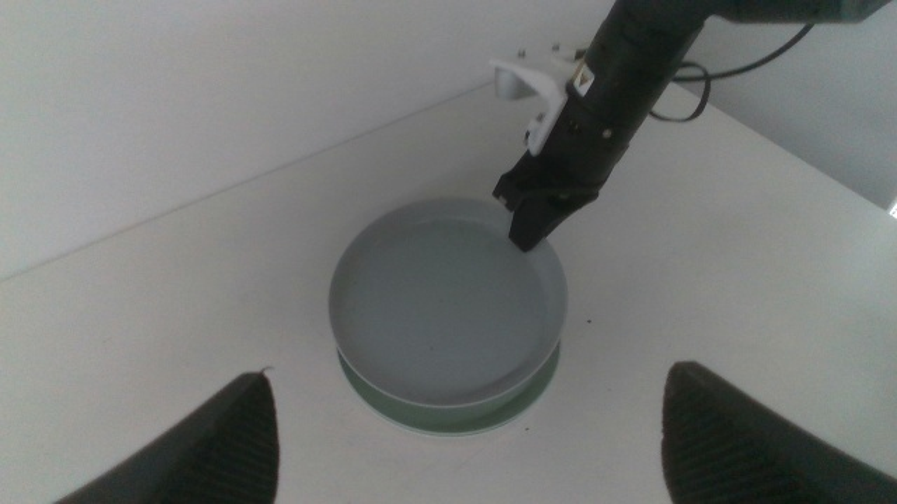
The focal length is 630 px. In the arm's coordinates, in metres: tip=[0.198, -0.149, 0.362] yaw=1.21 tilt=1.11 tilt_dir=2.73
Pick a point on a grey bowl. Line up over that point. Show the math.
Grey bowl: pixel (449, 293)
Spot straight below the gripper: below the picture
Offset right in the picture ≈ 0.021 m
Offset up in the picture ≈ 0.267 m
Picture right, in the arm's axes = (cos(yaw), sin(yaw)) = (cos(1.21), sin(1.21)) = (0.353, 0.936)
Picture up, in the arm's axes = (-sin(yaw), cos(yaw)) = (-0.936, 0.353)
Move = offset right × picture right + offset up × picture up = 0.021 × (0.353, 0.936) + 0.267 × (-0.936, 0.353) = (-0.242, 0.114) m
Target = tip + move = (0.198, -0.149) + (-0.242, 0.114) = (-0.044, -0.035) m
Distance to move = √((-0.242)² + 0.114²) = 0.268 m
Lined up before moving (within 0.02 m)? 0.268 ≥ 0.02, so no
